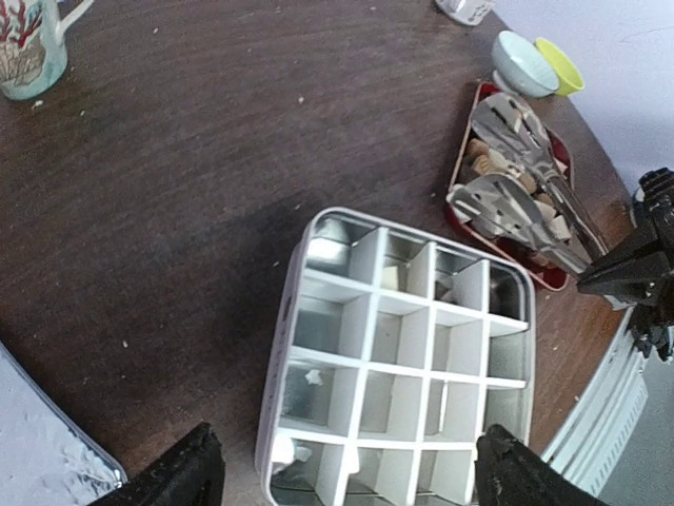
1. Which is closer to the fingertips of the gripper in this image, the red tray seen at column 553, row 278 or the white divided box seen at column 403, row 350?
white divided box
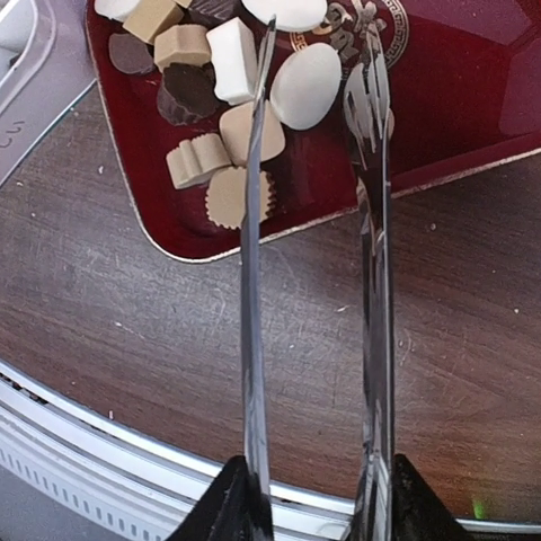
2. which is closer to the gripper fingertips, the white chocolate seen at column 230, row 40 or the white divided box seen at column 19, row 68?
white chocolate
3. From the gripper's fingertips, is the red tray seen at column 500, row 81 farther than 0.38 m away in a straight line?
no
